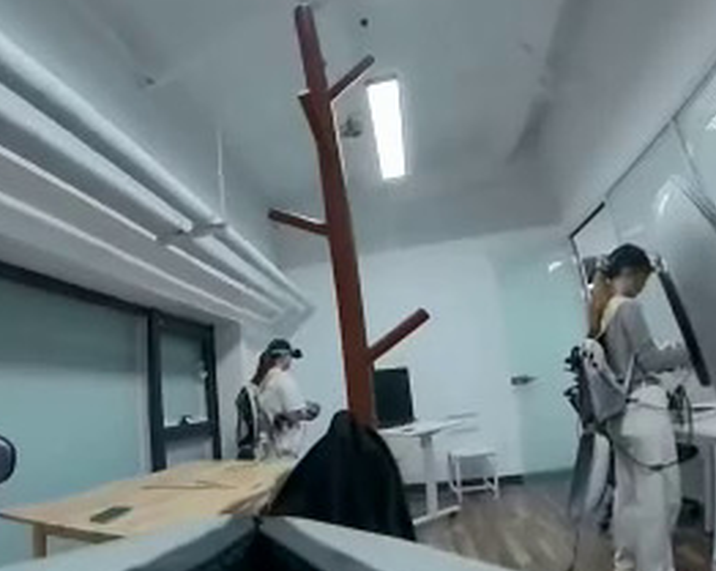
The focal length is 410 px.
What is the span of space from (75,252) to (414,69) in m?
2.877

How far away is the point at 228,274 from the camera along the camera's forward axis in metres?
2.940

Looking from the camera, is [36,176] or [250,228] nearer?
[36,176]

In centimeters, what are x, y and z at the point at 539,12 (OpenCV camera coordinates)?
(142.8, -200.7, 283.4)

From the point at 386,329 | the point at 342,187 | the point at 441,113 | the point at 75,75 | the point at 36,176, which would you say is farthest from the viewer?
the point at 386,329

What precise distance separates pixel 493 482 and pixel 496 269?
2.154 meters

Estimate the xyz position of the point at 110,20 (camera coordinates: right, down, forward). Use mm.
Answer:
(-1414, -1692, 2023)

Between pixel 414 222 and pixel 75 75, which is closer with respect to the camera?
pixel 75 75

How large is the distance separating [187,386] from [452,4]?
137.87 inches

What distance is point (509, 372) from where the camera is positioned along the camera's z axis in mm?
4205

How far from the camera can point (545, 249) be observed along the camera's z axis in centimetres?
447.8

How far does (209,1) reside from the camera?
2.164 m

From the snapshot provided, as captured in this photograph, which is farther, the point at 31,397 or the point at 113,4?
the point at 113,4

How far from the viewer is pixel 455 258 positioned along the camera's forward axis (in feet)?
15.045

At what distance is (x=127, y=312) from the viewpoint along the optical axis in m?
2.457

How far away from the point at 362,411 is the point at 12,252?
1817 mm

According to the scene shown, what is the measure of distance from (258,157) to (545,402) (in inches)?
146.67

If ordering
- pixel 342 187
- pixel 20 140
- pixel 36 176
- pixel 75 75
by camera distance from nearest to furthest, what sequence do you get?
pixel 342 187 → pixel 20 140 → pixel 36 176 → pixel 75 75

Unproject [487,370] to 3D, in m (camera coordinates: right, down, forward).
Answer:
(1.337, 0.840, 4.235)

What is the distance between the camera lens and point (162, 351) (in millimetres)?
2815

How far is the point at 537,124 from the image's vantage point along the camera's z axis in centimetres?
432.6

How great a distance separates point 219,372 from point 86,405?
1.633m

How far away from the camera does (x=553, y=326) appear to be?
425.3 cm
